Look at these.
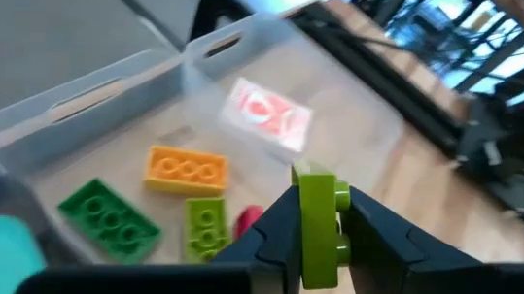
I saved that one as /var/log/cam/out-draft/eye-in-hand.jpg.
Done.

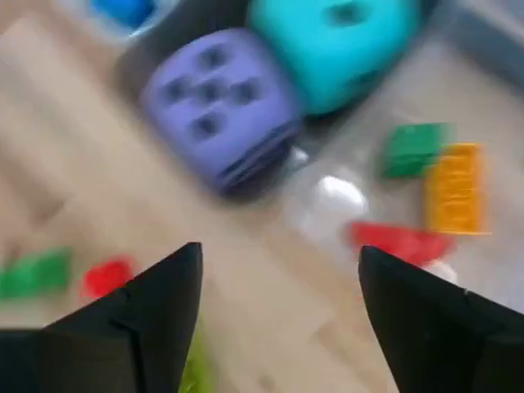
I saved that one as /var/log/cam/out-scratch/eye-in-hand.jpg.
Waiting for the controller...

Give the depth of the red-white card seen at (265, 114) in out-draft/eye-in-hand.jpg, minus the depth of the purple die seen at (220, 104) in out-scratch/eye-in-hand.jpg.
113 mm
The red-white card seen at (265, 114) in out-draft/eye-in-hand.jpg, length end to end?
91 mm
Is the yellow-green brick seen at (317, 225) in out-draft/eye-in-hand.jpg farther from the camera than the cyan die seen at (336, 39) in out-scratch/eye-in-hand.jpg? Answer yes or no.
No
